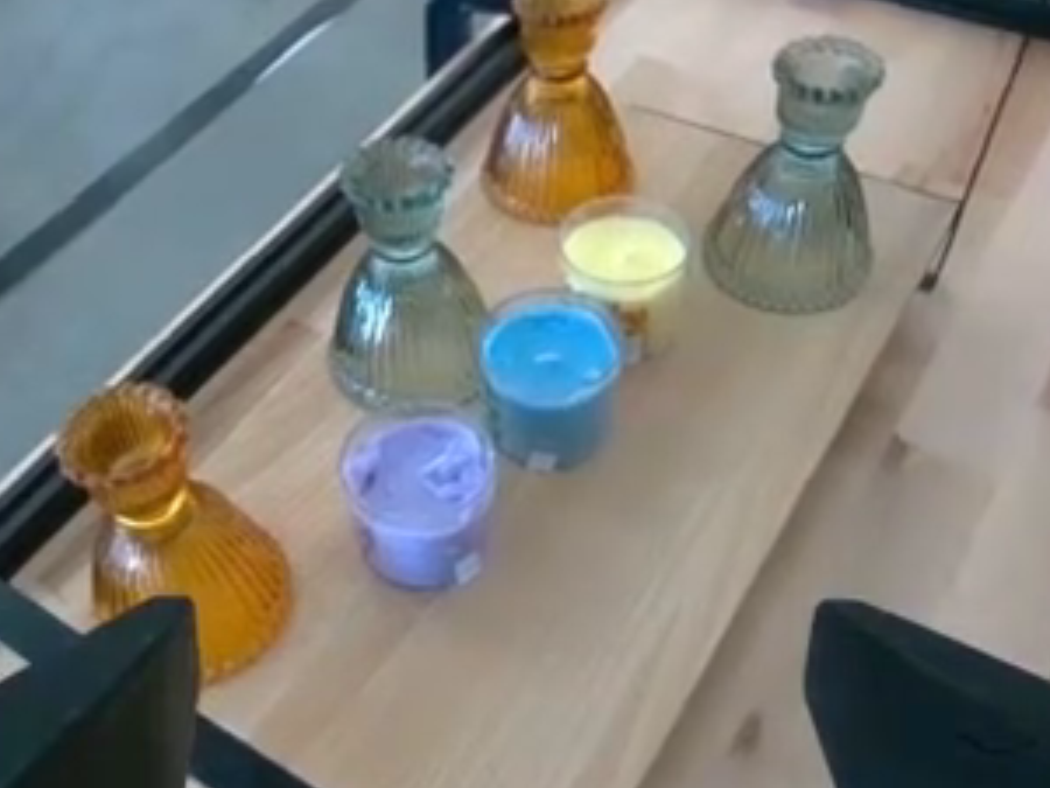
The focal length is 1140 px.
Hey, how wide's the purple candle holder located at <414, 457>? I need it in cm. roughly 4.7 centimetres
How far from the camera would you say the purple candle holder located at <414, 457> is? I need it in cm. It's about 38.0 centimetres away.
